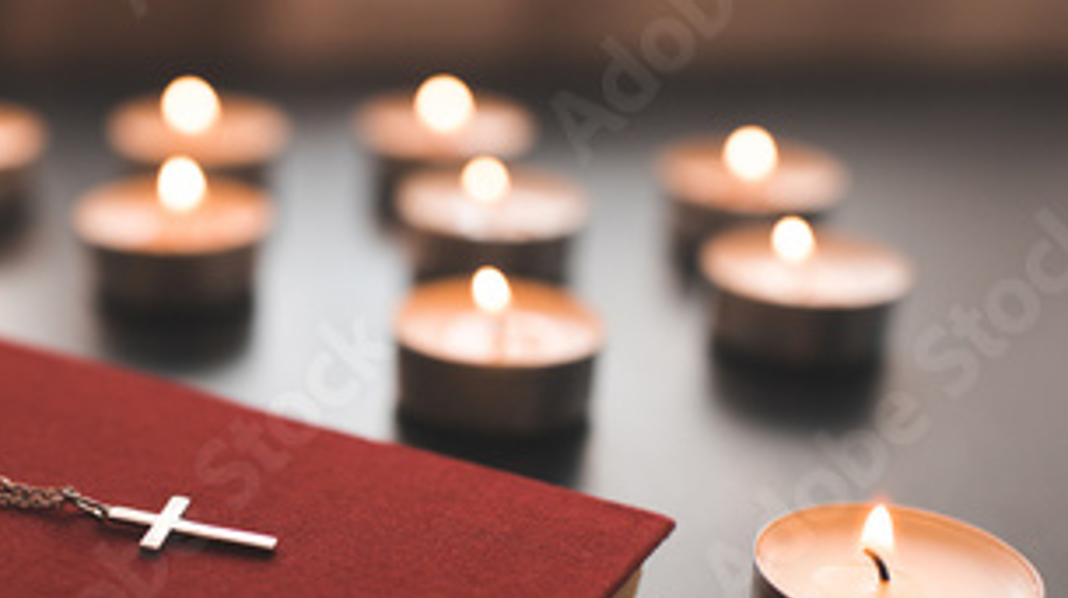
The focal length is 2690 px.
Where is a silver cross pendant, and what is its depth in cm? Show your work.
Location: (183, 526)
Edge pixels: (106, 512), (274, 543)
Size in the image = √((274 - 106)² + (543 - 512)²) = 171 px
True size ≈ 2.2 cm
Distance from the camera = focal length · true size / size in the image = 2690 · 2.2 / 171 = 34.6 cm
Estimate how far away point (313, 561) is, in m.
0.342
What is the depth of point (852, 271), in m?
0.464
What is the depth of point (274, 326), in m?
0.460
